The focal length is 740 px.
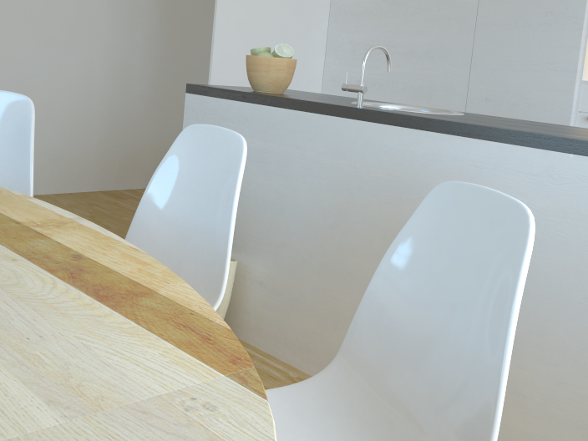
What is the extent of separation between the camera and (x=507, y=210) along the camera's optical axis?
1207 millimetres

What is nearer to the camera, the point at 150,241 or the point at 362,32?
the point at 150,241

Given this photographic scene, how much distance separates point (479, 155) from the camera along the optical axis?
83.5 inches

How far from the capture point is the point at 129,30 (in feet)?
17.3

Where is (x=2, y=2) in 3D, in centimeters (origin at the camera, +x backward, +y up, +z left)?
(-458, 140, 189)

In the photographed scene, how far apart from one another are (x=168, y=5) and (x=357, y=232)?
11.9 ft

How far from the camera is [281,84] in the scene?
113 inches

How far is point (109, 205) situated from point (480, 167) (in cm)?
339

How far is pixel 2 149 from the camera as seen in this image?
7.65ft

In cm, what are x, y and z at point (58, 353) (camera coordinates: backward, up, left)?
(-85, -15, 27)

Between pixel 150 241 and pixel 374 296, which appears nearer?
pixel 374 296

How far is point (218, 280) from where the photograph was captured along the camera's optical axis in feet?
5.68

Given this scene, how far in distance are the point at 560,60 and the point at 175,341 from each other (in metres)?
3.36

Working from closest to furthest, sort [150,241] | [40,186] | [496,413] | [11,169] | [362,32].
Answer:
[496,413] → [150,241] → [11,169] → [362,32] → [40,186]

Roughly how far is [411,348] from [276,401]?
10.4 inches

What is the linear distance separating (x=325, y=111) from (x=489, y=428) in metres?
1.56

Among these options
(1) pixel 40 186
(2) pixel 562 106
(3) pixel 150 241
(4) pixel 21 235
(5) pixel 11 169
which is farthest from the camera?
(1) pixel 40 186

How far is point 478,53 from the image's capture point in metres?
4.08

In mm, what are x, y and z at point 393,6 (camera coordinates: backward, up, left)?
(-4444, 1306, -613)

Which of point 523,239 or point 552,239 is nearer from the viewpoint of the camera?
point 523,239

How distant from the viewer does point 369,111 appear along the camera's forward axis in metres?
2.38

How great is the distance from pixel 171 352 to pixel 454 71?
11.9 ft

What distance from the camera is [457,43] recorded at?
13.7 ft
